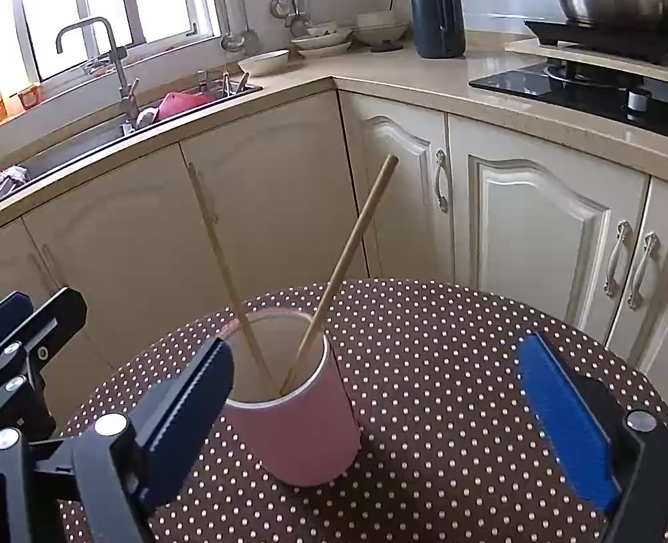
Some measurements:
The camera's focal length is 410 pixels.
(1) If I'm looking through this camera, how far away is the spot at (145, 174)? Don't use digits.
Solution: eighty-eight centimetres
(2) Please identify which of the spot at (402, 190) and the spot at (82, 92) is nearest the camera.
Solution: the spot at (402, 190)
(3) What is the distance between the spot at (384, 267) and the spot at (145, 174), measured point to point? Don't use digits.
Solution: seventy-five centimetres
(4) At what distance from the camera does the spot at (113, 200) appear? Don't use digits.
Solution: eighty-seven centimetres
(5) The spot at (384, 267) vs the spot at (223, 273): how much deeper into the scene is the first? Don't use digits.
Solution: seventeen centimetres
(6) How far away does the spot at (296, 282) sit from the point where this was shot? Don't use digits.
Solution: one hundred twenty-seven centimetres
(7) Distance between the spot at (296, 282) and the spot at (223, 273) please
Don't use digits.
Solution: twenty-four centimetres
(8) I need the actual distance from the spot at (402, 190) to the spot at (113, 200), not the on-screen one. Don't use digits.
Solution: seventy centimetres
